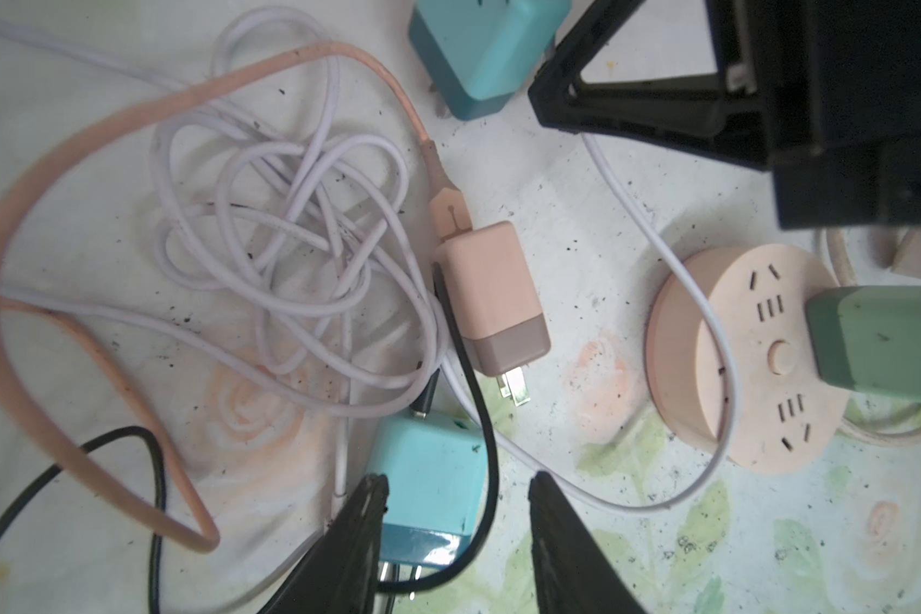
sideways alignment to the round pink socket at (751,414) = right 13 centimetres
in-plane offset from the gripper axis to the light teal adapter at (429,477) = left 1 centimetre and down 2 centimetres
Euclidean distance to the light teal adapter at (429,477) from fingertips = 3 centimetres
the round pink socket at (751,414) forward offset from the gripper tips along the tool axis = 6 centimetres
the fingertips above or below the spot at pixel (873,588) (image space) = above
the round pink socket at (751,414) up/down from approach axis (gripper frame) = down 3 centimetres
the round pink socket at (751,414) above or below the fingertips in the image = above
